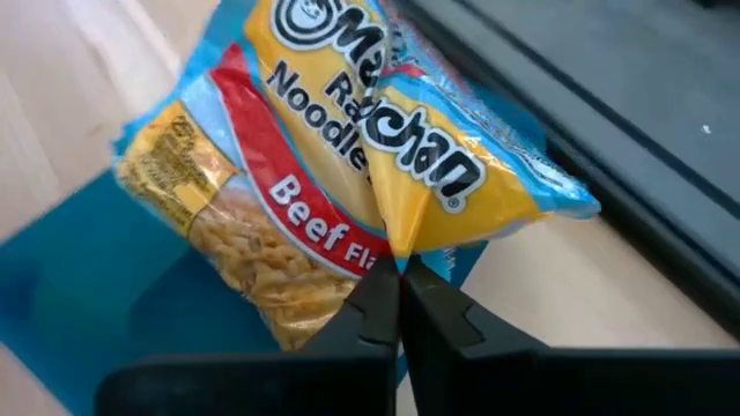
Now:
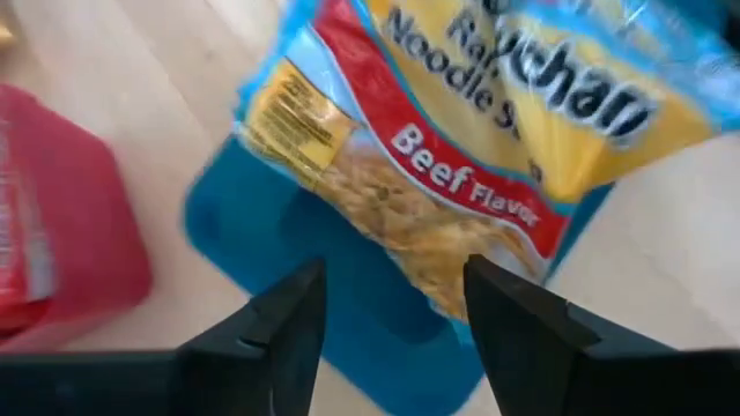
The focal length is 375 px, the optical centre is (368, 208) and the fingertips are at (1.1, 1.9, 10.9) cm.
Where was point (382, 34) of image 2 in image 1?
[268, 85]
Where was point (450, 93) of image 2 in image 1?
[327, 147]
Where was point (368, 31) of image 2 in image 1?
[256, 82]
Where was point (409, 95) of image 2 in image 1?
[290, 146]
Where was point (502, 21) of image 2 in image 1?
[372, 90]
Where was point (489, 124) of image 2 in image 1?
[362, 182]
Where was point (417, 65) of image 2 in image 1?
[298, 117]
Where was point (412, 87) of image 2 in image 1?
[293, 138]
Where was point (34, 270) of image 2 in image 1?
out of view
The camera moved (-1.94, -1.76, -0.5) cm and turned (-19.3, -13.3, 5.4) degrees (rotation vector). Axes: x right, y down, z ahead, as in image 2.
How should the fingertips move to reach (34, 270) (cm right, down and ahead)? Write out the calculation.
Same point in image 1: out of view, so can't triangulate
Depth ≈ 13.6 cm
Right of the camera ≈ -12.3 cm
Down from the camera ≈ 2.3 cm
From the fingertips = (right, down, depth) − fingertips = (-12.3, 2.3, 13.6) − (1.1, 1.9, 10.9) = (-13.4, 0.4, 2.7) cm
Between the fingers? no
